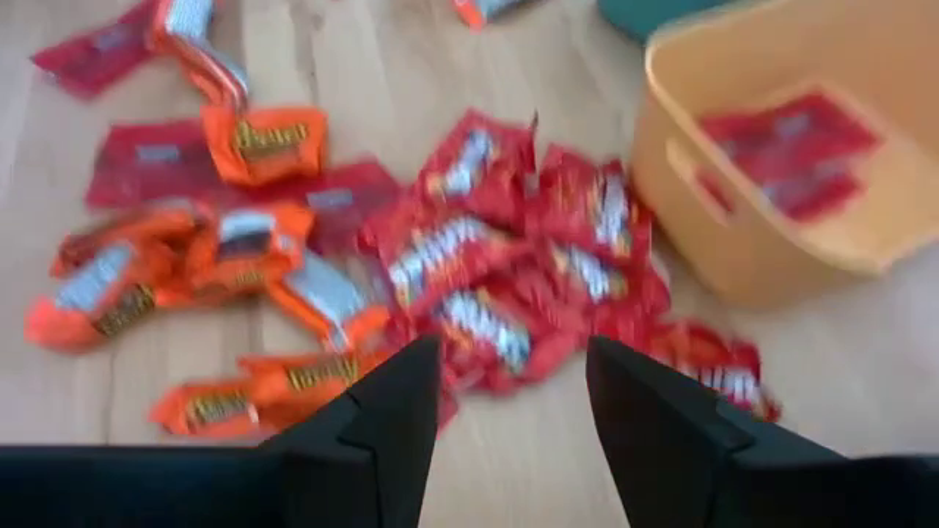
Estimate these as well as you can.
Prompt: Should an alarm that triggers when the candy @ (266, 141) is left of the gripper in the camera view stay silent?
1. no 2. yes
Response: 1.

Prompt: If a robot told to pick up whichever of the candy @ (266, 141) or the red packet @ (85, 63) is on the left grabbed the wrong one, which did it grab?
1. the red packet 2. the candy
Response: 2.

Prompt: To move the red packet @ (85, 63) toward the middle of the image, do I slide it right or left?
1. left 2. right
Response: 2.

